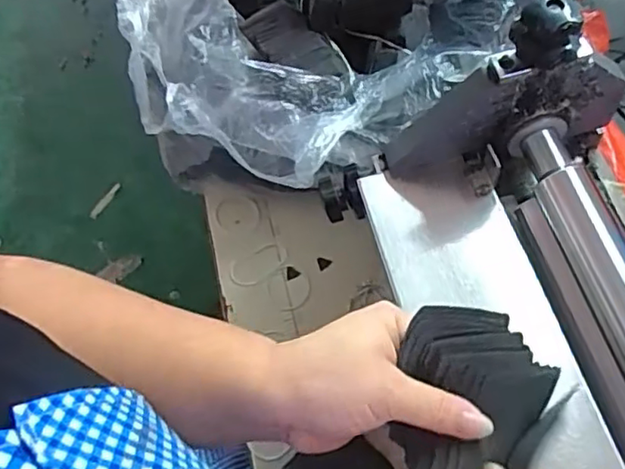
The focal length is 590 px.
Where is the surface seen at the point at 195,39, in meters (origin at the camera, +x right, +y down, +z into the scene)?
(-0.111, -0.188, 0.556)

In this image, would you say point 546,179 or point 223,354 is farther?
point 546,179

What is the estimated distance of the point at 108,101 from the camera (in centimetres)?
155.8

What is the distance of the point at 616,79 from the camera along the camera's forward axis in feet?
1.348

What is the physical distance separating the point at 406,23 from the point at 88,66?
51.34 inches

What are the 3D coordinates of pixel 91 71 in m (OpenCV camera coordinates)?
(-0.590, -0.447, 1.614)

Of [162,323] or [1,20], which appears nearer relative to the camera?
[162,323]

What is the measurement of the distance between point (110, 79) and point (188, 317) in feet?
4.589

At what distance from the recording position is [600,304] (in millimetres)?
413

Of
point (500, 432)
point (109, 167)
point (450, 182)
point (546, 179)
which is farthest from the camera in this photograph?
point (109, 167)

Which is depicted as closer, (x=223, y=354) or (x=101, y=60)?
(x=223, y=354)

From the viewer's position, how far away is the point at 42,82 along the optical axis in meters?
1.602

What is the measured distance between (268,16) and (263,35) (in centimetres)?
2.0

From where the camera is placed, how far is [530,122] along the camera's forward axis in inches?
16.53

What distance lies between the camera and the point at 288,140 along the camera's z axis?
19.04 inches

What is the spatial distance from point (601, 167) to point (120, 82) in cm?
137.9

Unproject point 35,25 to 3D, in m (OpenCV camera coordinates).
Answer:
(-0.766, -0.592, 1.669)

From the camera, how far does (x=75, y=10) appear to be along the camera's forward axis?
1.673 metres

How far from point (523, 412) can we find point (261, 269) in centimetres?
37.1

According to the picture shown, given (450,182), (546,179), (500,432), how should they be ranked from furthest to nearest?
(450,182)
(546,179)
(500,432)

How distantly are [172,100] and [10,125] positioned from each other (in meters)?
1.193

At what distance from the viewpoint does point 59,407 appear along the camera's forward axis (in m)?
0.226

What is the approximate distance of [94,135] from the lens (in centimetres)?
152.2
